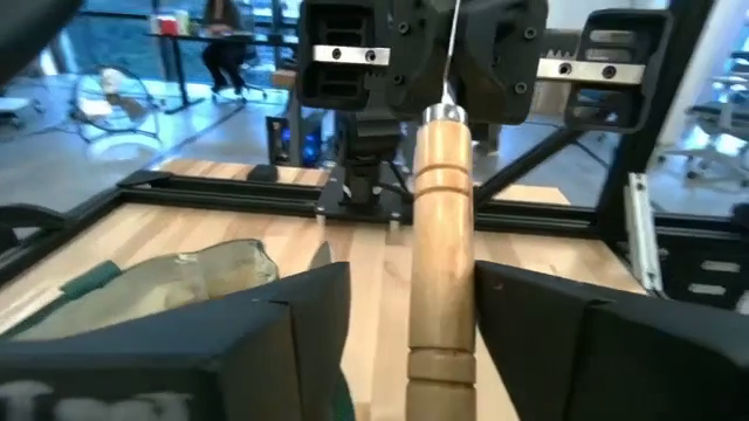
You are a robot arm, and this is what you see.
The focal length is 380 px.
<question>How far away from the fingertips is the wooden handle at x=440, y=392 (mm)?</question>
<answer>32 millimetres</answer>
